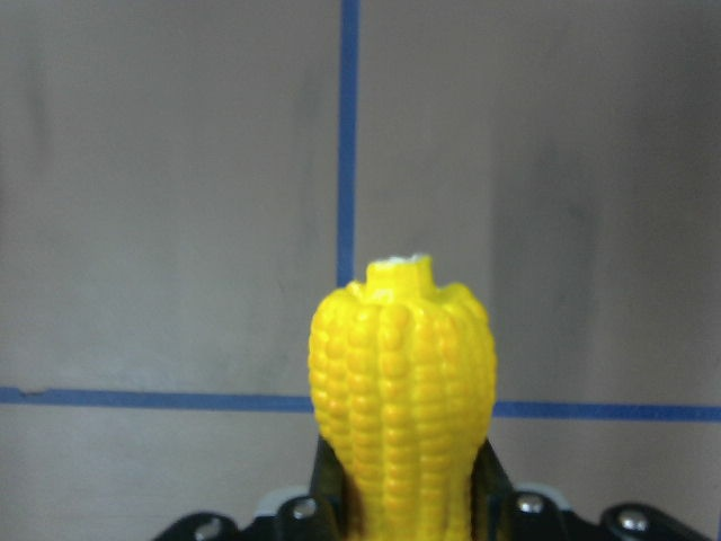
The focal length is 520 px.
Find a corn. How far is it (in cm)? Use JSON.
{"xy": [401, 360], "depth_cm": 11.9}
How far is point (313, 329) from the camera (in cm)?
13.5
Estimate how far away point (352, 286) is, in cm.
13.6
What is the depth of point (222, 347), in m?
0.297
